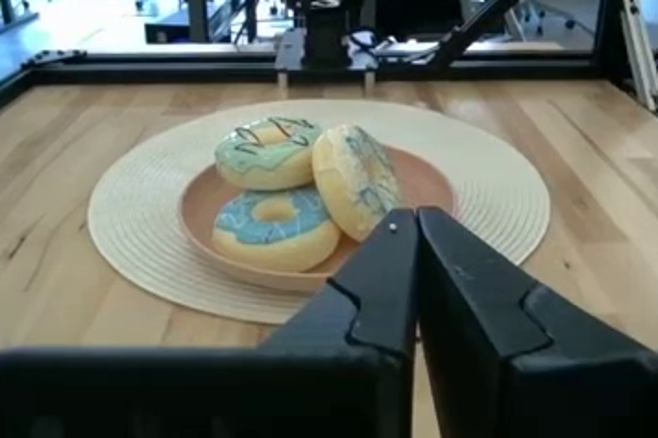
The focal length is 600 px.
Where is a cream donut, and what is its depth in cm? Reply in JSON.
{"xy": [263, 152], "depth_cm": 40.5}
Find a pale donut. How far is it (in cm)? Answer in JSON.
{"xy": [350, 161], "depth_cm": 37.1}
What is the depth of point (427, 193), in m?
0.453
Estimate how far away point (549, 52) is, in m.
0.820
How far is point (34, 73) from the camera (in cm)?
74.3
